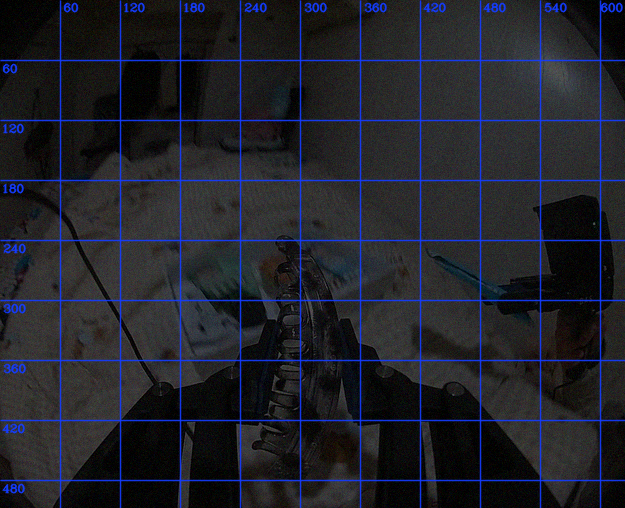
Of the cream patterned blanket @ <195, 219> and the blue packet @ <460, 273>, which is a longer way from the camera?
cream patterned blanket
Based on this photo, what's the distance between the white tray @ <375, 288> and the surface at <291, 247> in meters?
0.176
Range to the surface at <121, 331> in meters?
0.247
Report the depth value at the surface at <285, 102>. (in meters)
1.370
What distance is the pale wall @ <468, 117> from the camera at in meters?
0.546
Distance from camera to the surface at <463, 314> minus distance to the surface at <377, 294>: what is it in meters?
0.212
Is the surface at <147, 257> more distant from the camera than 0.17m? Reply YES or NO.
YES
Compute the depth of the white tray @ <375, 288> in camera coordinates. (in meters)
0.287
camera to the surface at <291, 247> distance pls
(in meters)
0.143
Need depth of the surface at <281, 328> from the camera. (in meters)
0.108
